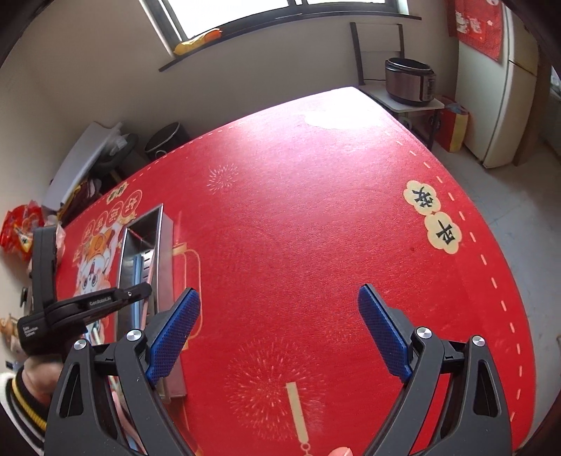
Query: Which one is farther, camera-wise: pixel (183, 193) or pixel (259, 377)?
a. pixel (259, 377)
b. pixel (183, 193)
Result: b
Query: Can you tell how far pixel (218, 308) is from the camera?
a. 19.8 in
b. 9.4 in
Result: b
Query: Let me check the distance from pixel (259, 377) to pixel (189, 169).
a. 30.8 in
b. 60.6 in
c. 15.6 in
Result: c
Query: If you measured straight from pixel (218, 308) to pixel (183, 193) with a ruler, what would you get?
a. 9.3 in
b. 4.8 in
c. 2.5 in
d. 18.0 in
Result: a
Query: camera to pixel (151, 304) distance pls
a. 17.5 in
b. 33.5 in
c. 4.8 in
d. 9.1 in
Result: d
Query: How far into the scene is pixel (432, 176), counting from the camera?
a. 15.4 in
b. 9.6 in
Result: b
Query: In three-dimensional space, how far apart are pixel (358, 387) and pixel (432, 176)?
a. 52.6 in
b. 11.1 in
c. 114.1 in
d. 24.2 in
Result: b
